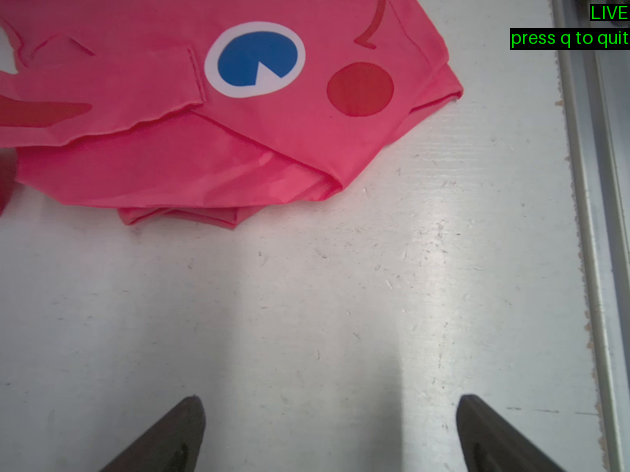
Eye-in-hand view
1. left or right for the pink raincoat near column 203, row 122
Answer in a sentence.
From the hand's current position, the pink raincoat near column 203, row 122 is to the left.
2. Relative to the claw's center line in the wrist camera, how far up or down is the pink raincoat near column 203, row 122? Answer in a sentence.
In the tool frame, the up-or-down offset from the tool line to the pink raincoat near column 203, row 122 is 3.1 inches up.
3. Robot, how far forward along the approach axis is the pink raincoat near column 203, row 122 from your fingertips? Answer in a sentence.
The forward distance from the fingertips along the approach axis to the pink raincoat near column 203, row 122 is 3.6 inches.
